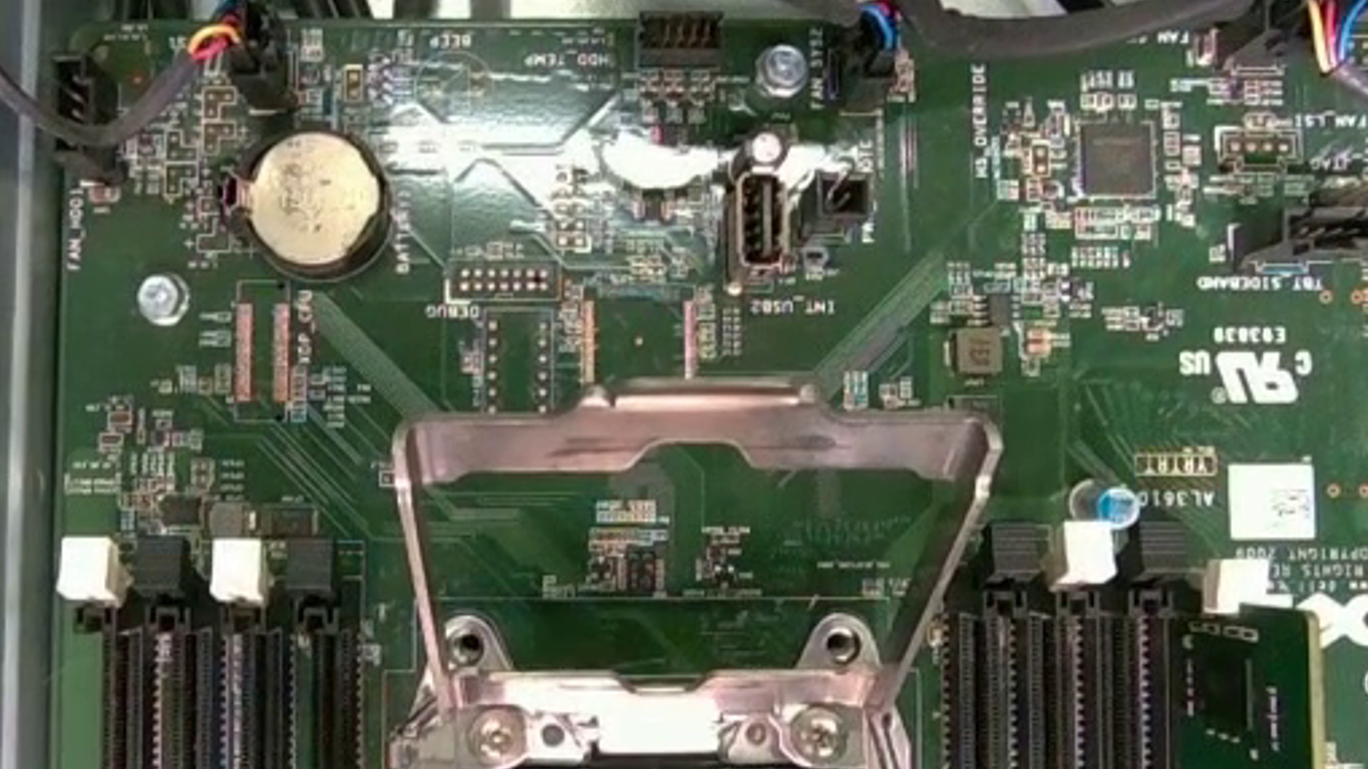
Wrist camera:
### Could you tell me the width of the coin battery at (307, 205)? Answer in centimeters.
That'd be about 2.3 cm.

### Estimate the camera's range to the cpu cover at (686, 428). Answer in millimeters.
160 mm from the camera.

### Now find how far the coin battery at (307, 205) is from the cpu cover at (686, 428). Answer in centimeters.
It comes to 6.5 cm.

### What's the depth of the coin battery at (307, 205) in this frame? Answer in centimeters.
It's roughly 15.7 cm from the lens.

